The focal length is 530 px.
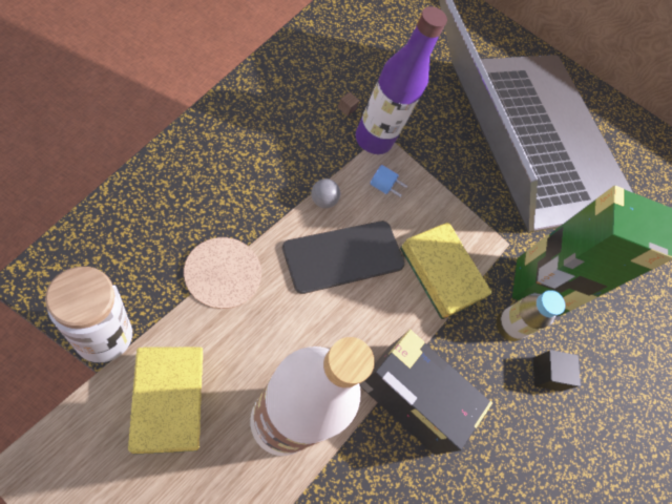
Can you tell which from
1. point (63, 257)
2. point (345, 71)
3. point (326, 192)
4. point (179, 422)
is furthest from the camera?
point (345, 71)

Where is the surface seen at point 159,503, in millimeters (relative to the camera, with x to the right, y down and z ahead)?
(-181, 258, 546)

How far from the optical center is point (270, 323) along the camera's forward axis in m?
0.651

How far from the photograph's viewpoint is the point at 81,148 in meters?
1.592

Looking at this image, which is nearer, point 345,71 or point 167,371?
point 167,371

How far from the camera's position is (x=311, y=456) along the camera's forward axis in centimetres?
59.9

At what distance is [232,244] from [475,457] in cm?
39.8

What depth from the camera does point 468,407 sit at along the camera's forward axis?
588mm

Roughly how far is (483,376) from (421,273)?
15.5cm

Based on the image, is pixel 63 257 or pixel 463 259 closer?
pixel 63 257

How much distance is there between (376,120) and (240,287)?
294 mm

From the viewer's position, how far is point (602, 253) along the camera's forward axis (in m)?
0.602

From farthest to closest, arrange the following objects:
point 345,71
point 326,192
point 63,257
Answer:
point 345,71 → point 326,192 → point 63,257

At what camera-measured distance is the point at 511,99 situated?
2.950 ft

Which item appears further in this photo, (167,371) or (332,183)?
(332,183)

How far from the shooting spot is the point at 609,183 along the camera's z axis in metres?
0.871

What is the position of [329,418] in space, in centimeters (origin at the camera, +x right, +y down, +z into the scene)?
(-0.5, 12.8, 40.9)

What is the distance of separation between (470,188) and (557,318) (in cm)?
22.7

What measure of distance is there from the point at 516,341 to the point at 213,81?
1450 millimetres

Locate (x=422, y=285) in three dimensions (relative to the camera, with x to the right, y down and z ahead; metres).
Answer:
(0.117, 0.045, 0.717)

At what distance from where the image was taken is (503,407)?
67.9 cm

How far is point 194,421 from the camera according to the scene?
21.83 inches

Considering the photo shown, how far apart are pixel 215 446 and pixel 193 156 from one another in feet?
1.234
